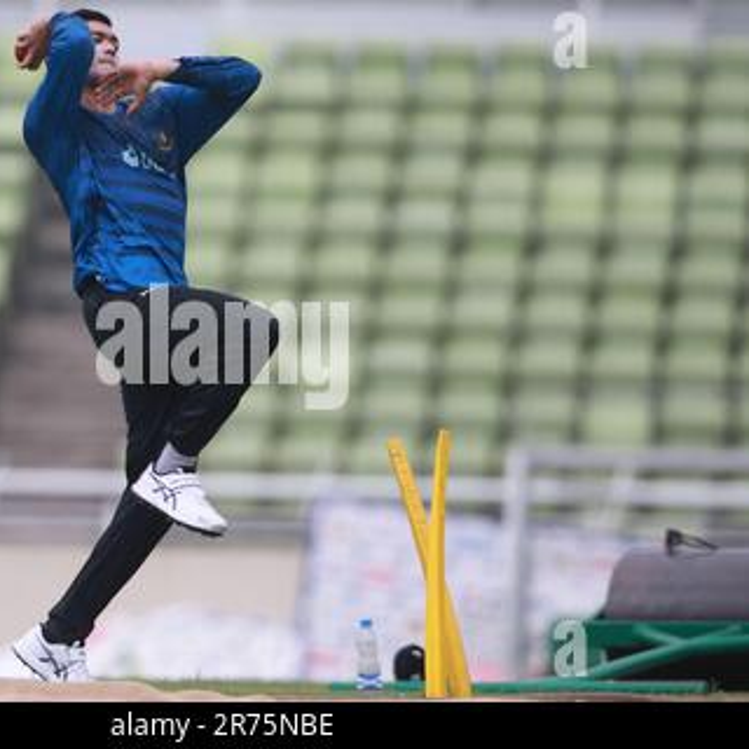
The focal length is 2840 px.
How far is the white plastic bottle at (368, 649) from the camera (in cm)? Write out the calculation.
Edge pixels: (364, 617), (369, 688)
Physical size ≈ 21.2 cm
Apparent size = √((369 - 364)² + (688 - 617)²) = 71 px
Distance = focal length × physical size / apparent size = 2840 × 21.2 / 71 = 848.0 cm
